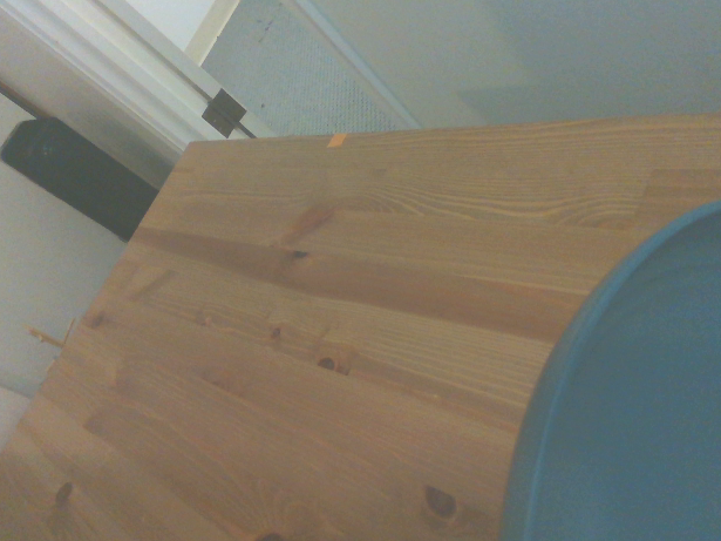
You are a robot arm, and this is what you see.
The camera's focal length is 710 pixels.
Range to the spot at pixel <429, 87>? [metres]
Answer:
around 1.138m
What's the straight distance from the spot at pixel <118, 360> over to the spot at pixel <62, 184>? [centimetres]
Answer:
around 156.3cm
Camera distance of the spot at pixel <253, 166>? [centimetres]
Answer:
around 79.6cm
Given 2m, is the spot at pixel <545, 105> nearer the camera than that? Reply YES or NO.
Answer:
YES
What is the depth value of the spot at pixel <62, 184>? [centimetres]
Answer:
around 214.6cm
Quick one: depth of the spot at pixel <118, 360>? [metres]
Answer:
around 0.763m
